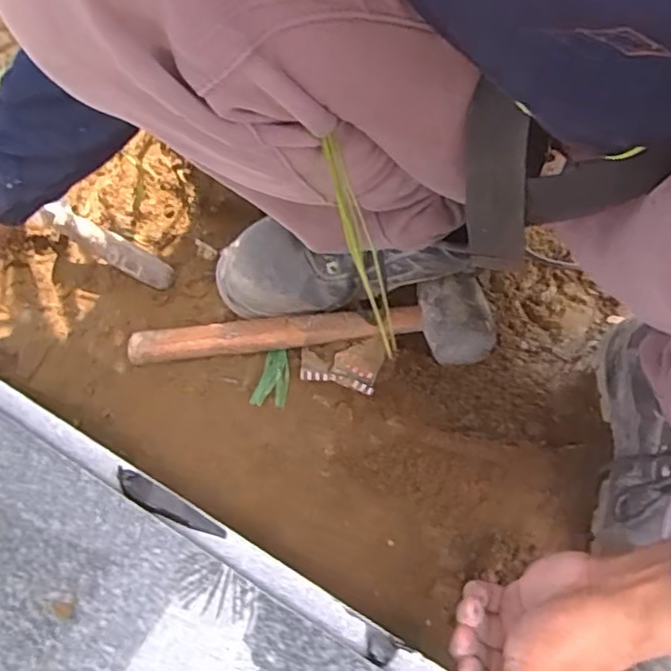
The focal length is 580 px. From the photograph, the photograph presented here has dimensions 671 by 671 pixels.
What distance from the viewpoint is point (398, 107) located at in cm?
27.0

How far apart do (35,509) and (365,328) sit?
300 millimetres

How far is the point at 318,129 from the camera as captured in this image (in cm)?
25.2

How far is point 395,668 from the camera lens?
0.36m

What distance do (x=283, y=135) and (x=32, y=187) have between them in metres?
0.31

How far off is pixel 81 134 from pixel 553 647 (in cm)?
45.5

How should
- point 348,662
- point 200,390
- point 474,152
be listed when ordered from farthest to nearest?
point 200,390
point 348,662
point 474,152

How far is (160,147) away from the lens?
2.129 ft

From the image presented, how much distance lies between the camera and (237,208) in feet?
2.06

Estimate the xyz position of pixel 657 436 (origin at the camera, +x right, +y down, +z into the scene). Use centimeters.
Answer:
(23.5, 7.4, 42.7)

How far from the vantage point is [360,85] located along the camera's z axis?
24.5cm

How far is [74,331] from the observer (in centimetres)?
56.8

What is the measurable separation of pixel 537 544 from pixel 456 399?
0.13 meters

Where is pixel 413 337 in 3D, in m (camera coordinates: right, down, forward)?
(0.074, 0.002, 0.552)

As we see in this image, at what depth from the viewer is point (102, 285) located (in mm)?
591

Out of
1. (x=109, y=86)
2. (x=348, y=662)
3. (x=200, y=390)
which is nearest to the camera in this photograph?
(x=109, y=86)

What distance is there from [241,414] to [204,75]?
0.36 metres

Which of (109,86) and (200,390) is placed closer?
(109,86)

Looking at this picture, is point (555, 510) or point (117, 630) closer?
point (117, 630)

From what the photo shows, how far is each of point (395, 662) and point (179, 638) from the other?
136 millimetres

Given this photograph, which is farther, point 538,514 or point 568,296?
point 568,296

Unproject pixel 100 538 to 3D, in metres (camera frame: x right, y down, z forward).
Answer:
(-0.157, 0.135, 0.385)

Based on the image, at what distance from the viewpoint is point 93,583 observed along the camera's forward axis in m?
0.37
